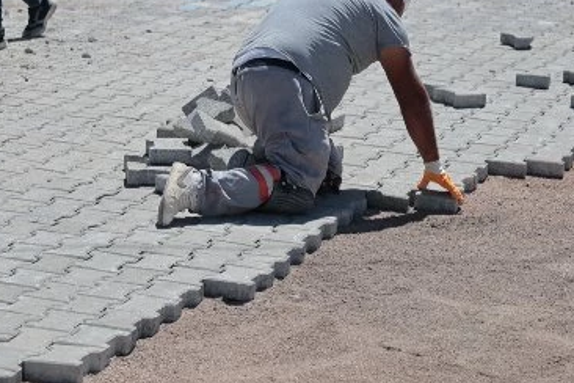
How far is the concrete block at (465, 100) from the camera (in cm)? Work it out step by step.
Edges: (444, 100), (487, 101)
True size ≈ 23.0 cm
Size in the image = √((487 − 444)² + (101 − 100)²) = 43 px
Focal length ≈ 1800 px
Depth = focal length × true size ÷ size in the image = 1800 × 23.0 ÷ 43 = 962.8 cm
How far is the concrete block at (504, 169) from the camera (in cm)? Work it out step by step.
Edges: (486, 164), (527, 169)
True size ≈ 18.8 cm
Size in the image = √((527 − 486)² + (169 − 164)²) = 41 px
Depth = focal length × true size ÷ size in the image = 1800 × 18.8 ÷ 41 = 825.4 cm
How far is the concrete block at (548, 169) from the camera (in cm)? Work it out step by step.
Edges: (526, 166), (565, 169)
True size ≈ 18.0 cm
Size in the image = √((565 − 526)² + (169 − 166)²) = 39 px
Depth = focal length × true size ÷ size in the image = 1800 × 18.0 ÷ 39 = 830.8 cm
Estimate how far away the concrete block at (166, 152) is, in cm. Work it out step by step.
Edges: (145, 152), (193, 152)
True size ≈ 21.1 cm
Size in the image = 193 − 145 = 48 px
Depth = focal length × true size ÷ size in the image = 1800 × 21.1 ÷ 48 = 791.2 cm
